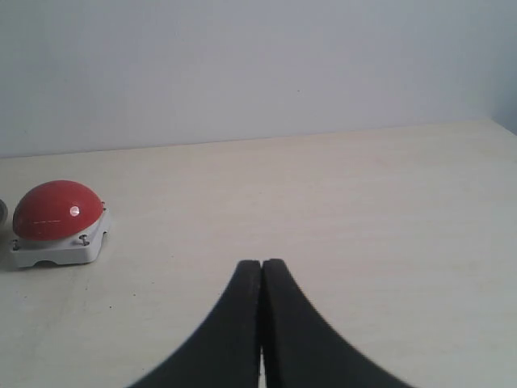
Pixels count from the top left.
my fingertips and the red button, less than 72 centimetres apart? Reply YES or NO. YES
